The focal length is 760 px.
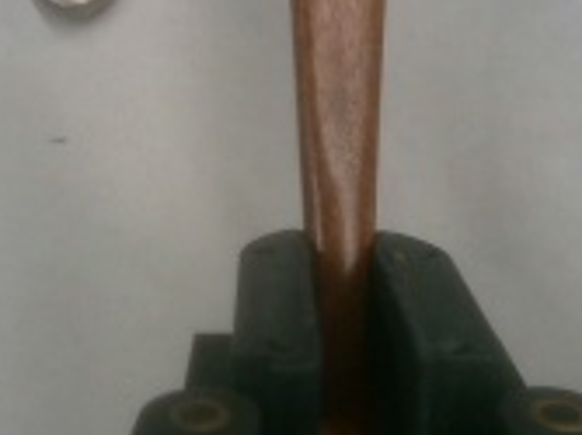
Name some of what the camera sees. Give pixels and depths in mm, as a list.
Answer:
- wooden spoon [339,33]: 89 mm

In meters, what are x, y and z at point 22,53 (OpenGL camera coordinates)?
(-0.056, 0.034, -0.157)

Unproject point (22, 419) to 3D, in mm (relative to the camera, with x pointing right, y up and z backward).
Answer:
(-52, -39, -145)

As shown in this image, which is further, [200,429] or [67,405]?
[67,405]

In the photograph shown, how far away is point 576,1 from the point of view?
0.511 ft

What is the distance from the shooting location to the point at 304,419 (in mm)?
70

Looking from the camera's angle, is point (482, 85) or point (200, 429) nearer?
point (200, 429)

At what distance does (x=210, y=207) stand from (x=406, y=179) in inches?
1.53

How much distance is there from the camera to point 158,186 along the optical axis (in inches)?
5.97

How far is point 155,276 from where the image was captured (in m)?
0.149

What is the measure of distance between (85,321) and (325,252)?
0.074 meters

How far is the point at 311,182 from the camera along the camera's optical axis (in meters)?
0.091

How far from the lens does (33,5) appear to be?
0.520 feet

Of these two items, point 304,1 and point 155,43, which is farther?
point 155,43

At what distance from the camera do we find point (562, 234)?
0.486 feet

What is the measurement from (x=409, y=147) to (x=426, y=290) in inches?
2.89

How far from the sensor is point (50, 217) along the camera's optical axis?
15.1 cm

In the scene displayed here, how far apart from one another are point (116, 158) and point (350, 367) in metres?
0.081
